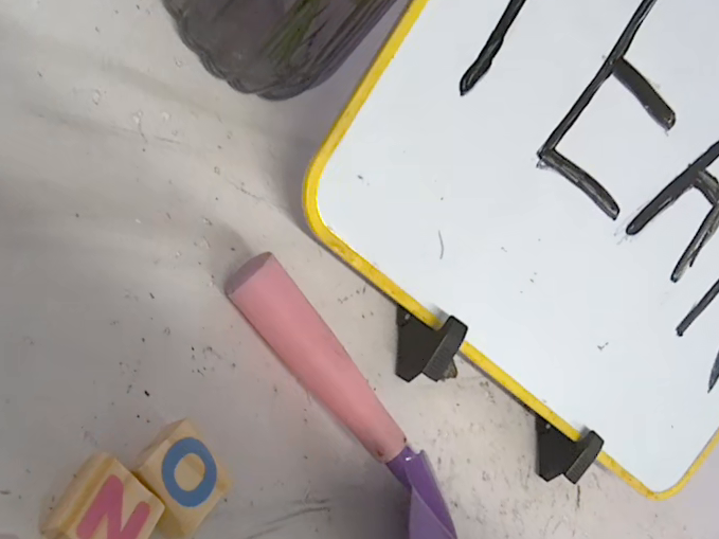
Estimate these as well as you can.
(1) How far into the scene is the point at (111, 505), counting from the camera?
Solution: 0.221 m.
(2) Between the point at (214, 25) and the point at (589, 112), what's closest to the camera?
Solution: The point at (214, 25).
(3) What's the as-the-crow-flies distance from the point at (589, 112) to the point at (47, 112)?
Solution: 0.263 m.
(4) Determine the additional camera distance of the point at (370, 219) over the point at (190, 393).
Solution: 0.071 m.
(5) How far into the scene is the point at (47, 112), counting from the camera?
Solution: 0.273 m.
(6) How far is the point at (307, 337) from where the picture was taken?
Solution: 0.304 m.
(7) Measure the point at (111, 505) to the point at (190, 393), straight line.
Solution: 0.064 m.
